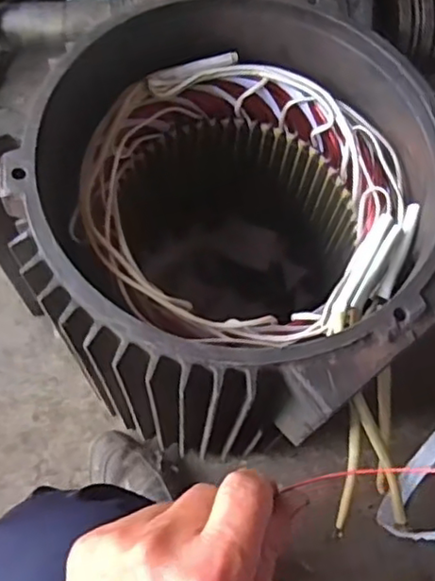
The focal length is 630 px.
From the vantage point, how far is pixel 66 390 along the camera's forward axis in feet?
2.916

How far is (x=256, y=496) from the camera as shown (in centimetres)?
26.9

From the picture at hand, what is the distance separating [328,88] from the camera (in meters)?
0.615

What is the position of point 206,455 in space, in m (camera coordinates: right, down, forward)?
(-0.014, 0.218, 0.839)

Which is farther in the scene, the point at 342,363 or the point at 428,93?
the point at 428,93

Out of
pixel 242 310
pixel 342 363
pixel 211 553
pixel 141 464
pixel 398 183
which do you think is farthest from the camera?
pixel 242 310

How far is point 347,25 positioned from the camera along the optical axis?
0.568m

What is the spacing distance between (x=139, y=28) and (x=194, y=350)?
30.5 cm

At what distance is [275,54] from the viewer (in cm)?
61.7

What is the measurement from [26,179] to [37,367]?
1.541ft

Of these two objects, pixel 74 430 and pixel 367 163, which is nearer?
pixel 367 163

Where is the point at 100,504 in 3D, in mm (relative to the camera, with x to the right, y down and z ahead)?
(-71, 130, 389)

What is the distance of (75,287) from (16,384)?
48.4cm

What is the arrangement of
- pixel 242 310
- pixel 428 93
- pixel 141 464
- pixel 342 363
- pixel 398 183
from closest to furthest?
pixel 342 363 < pixel 428 93 < pixel 398 183 < pixel 141 464 < pixel 242 310

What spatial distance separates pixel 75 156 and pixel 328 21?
0.263 m

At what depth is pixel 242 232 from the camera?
0.858 metres

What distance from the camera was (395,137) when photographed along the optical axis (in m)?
0.595

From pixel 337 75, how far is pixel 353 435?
339 mm

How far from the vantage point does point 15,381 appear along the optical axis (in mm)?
891

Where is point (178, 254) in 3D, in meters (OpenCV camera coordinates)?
(-0.055, -0.052, 0.909)

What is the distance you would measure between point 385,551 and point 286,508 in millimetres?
601

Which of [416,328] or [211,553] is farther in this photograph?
[416,328]

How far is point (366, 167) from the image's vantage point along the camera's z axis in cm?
59.7
